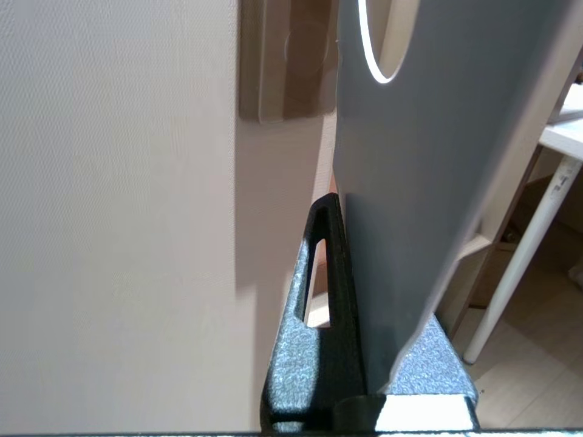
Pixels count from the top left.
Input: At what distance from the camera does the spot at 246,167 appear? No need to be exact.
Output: The distance from the camera to the spot at 246,167 is 31 cm.
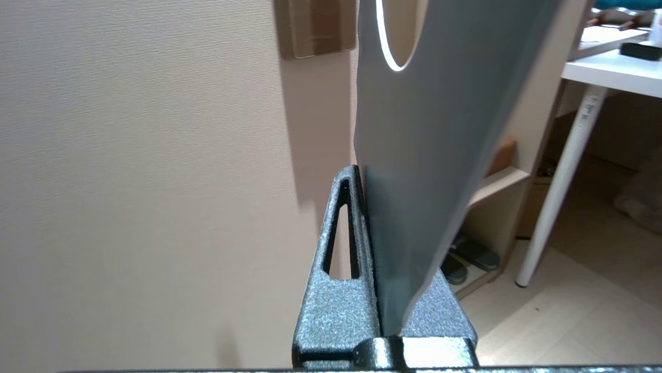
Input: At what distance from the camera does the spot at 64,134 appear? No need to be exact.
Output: The distance from the camera to the spot at 64,134 is 25 cm.
